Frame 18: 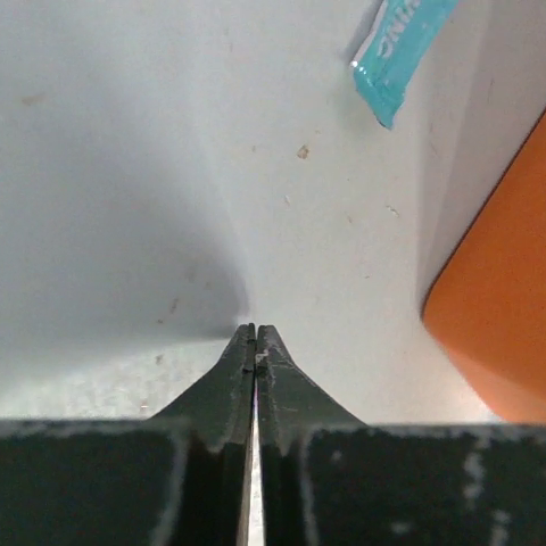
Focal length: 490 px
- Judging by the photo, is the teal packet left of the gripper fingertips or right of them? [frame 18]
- Right
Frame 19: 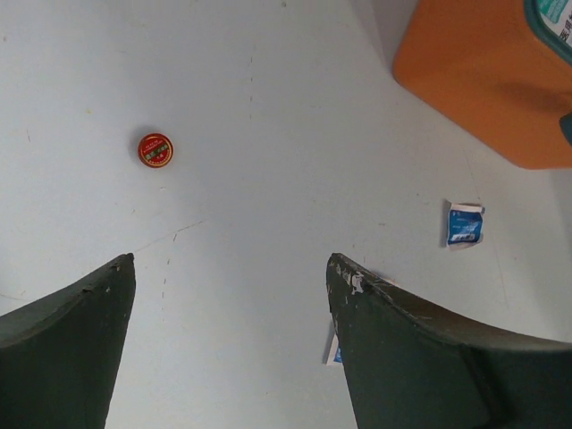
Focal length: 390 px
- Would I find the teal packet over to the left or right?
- Right
